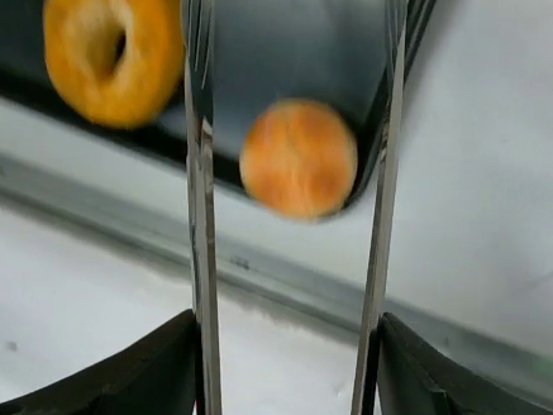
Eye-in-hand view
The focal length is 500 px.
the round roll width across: 6.6 cm.
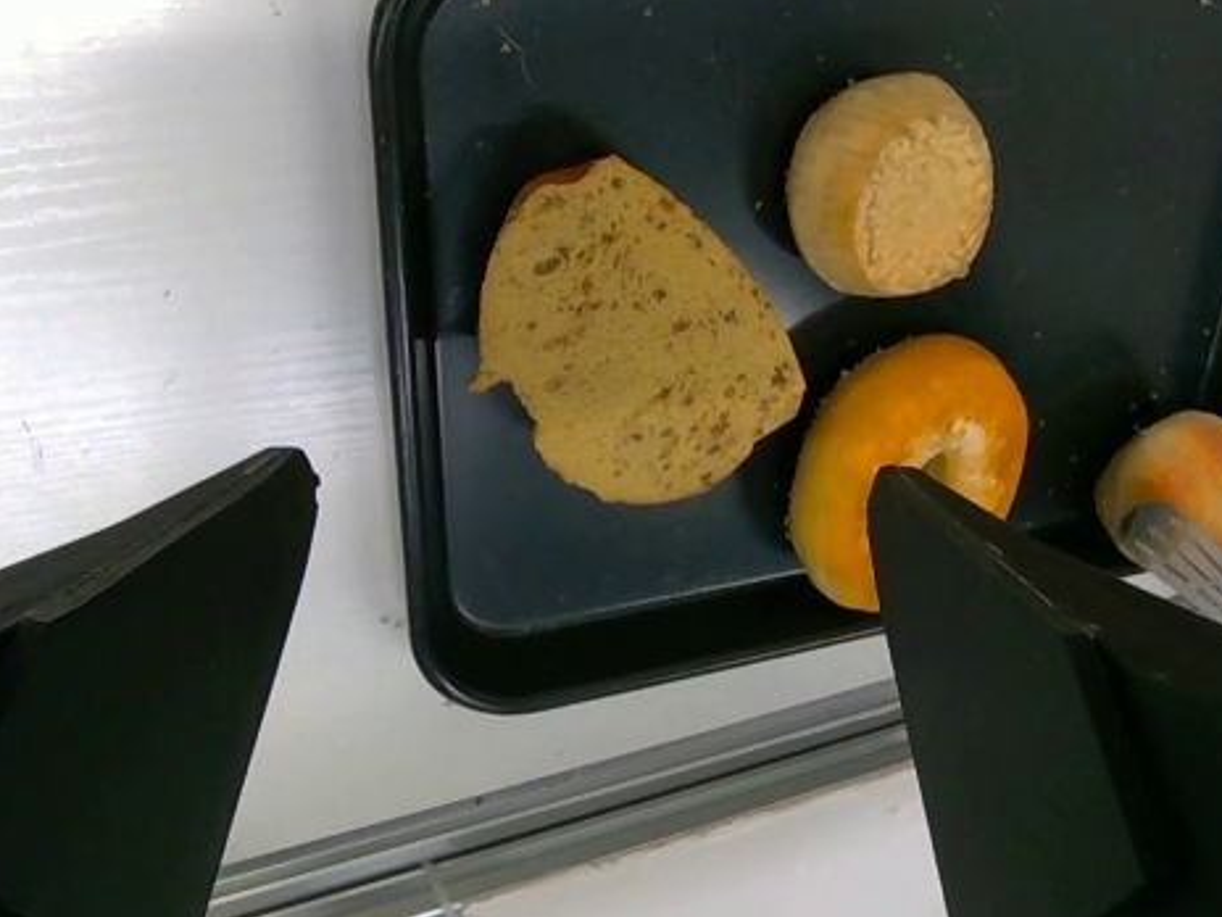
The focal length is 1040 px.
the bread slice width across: 7.5 cm.
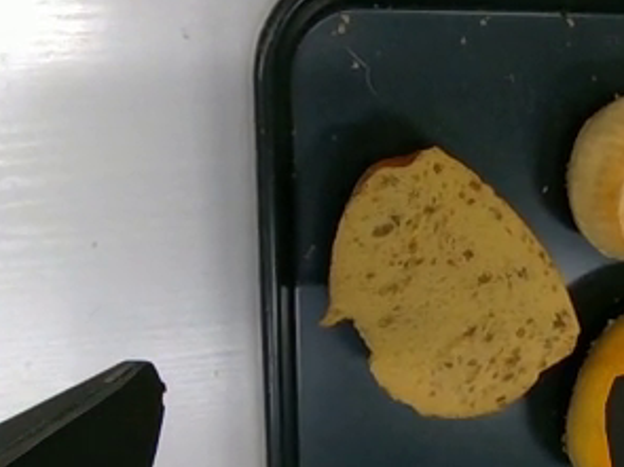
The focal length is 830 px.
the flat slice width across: 7.5 cm.
